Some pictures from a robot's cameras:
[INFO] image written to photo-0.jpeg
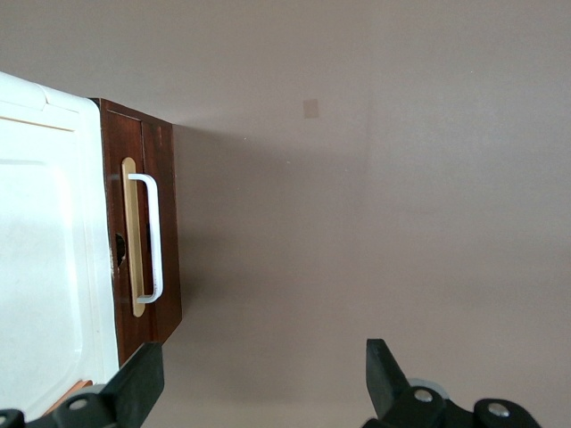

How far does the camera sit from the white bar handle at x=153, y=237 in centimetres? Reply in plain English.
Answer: It's about 44 centimetres away.
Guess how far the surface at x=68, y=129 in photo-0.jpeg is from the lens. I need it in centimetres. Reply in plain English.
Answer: 32 centimetres, roughly.
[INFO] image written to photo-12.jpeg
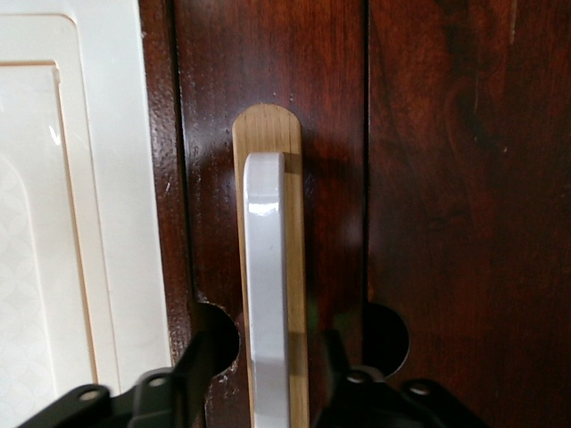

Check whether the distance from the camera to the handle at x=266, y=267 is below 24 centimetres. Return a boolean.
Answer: true
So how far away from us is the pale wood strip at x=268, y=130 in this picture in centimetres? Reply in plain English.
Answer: It's 14 centimetres away.
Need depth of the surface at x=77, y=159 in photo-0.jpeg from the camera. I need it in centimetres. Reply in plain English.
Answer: About 34 centimetres.
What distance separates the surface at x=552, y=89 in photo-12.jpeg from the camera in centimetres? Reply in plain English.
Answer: Depth: 13 centimetres.
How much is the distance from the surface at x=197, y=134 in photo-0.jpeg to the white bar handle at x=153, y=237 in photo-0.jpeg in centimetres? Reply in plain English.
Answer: That's roughly 20 centimetres.
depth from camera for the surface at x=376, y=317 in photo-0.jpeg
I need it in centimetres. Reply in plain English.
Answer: The camera is 59 centimetres from the surface at x=376, y=317 in photo-0.jpeg.
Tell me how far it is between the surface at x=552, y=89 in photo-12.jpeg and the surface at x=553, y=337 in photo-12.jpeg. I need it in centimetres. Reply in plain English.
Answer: Close to 11 centimetres.
